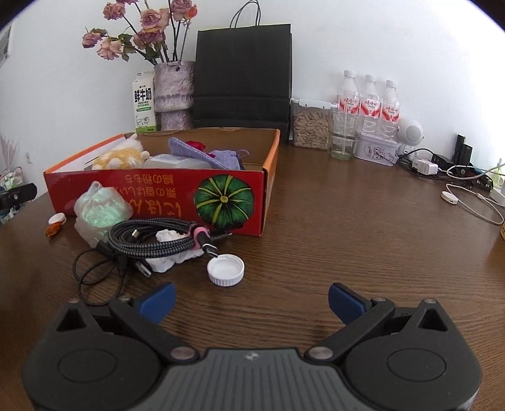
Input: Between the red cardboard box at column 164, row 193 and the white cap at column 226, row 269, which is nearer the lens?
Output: white cap
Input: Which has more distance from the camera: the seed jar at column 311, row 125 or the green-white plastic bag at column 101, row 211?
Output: seed jar
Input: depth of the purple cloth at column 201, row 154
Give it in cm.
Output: 23.3
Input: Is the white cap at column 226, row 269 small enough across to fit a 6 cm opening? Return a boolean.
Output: True
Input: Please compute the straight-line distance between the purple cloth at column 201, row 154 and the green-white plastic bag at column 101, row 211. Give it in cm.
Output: 11.8
